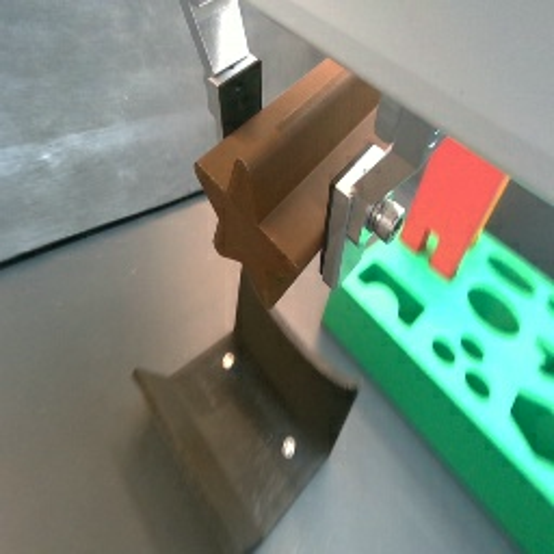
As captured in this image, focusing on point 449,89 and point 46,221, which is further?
point 46,221

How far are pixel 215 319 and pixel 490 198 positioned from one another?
0.887ft

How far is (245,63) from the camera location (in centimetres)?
14.0

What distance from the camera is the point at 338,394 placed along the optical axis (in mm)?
236

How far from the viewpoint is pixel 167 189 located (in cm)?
41.4

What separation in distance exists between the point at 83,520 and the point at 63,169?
0.261 meters

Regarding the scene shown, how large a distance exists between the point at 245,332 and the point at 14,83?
0.975ft

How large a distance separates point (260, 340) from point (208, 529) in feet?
0.371

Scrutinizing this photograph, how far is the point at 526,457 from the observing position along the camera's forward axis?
0.806 feet

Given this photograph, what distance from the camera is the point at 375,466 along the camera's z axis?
275mm

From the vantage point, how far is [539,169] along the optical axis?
0.198 ft

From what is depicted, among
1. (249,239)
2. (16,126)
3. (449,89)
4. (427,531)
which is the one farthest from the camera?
(16,126)

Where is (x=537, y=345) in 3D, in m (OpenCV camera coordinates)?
(0.261, 0.050, 0.327)

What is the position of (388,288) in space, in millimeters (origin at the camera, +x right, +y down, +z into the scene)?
(122, 9, 349)

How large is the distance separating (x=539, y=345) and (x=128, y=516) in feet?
1.242

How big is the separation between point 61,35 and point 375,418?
43.7cm

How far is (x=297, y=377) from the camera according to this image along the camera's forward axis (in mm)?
265

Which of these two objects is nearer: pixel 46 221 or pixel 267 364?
pixel 267 364

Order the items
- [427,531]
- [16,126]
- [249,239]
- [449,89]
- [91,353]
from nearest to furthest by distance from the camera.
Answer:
1. [449,89]
2. [249,239]
3. [427,531]
4. [91,353]
5. [16,126]

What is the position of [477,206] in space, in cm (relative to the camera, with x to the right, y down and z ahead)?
(19.4, -5.0, 31.5)

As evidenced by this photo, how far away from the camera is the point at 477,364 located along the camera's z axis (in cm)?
29.1

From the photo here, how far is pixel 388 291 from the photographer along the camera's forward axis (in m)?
0.326

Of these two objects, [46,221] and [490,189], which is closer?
[490,189]
